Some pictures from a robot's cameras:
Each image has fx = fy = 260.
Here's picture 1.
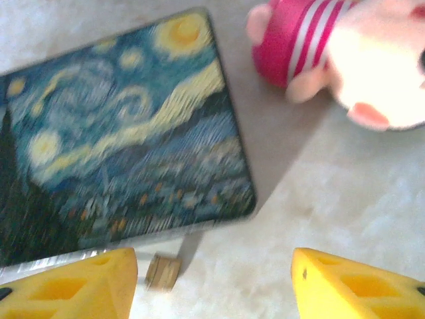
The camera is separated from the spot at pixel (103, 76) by twenty-two centimetres.
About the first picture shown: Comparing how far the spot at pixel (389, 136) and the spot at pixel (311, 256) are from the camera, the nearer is the spot at pixel (311, 256).
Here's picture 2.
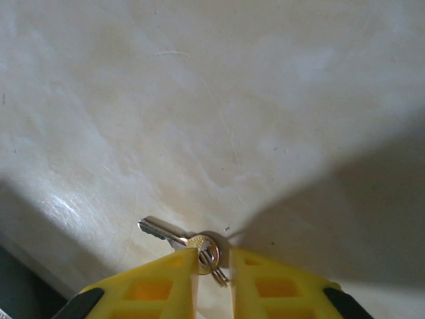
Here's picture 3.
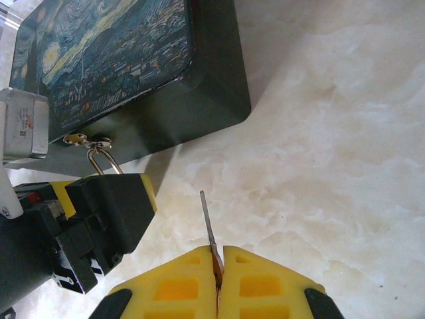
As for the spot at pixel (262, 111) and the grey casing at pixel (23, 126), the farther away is the spot at pixel (262, 111).
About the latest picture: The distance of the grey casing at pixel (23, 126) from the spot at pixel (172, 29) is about eleven centimetres.
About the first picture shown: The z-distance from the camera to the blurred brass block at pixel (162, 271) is twenty-three centimetres.
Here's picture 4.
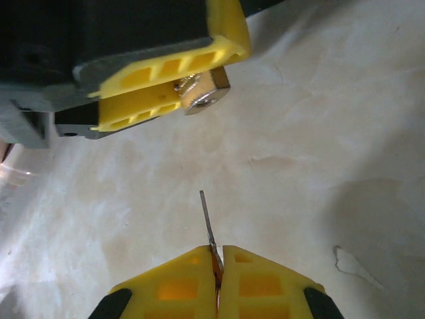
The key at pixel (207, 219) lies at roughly twelve centimetres from the camera.
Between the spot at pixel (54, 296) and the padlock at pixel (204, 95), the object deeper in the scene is the spot at pixel (54, 296).
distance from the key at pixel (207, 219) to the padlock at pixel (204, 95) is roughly six centimetres
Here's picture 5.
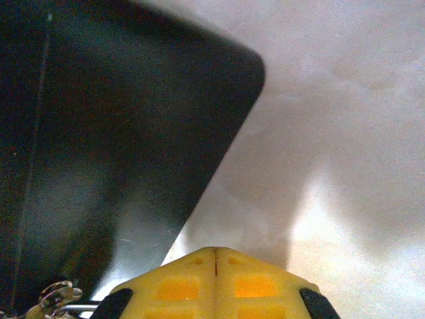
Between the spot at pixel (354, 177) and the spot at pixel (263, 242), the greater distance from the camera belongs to the spot at pixel (263, 242).
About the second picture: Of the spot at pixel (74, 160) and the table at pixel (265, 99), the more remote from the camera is the spot at pixel (74, 160).
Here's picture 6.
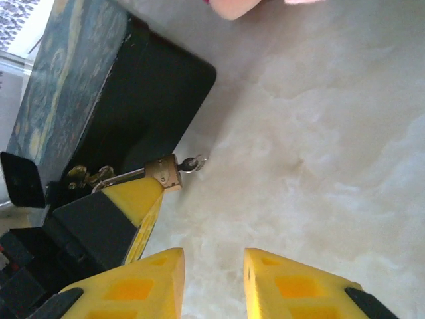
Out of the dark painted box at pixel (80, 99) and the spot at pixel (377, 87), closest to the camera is the spot at pixel (377, 87).
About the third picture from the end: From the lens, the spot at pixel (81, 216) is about twenty centimetres away.
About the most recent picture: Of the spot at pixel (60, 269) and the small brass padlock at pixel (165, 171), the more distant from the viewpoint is the small brass padlock at pixel (165, 171).
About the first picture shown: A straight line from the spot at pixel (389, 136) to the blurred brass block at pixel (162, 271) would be twenty-four centimetres long.
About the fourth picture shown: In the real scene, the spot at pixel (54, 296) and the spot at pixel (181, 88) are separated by eighteen centimetres, point to point.
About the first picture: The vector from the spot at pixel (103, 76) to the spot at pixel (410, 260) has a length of thirty centimetres.
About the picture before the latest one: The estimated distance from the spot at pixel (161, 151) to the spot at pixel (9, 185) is four centimetres.
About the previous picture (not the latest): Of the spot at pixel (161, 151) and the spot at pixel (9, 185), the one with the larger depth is the spot at pixel (161, 151).
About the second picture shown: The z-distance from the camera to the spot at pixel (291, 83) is seven centimetres.
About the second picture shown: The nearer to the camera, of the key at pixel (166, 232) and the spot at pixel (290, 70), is the spot at pixel (290, 70).
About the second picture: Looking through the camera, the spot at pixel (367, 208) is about eight centimetres away.
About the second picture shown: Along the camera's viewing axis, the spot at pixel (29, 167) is eleven centimetres out.
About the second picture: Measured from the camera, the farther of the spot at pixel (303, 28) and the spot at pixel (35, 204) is the spot at pixel (35, 204).
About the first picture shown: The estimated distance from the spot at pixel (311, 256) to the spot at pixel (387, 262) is nineteen centimetres.
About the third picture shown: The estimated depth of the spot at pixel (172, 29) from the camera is fifteen centimetres.
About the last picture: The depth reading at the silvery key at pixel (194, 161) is twenty-one centimetres.
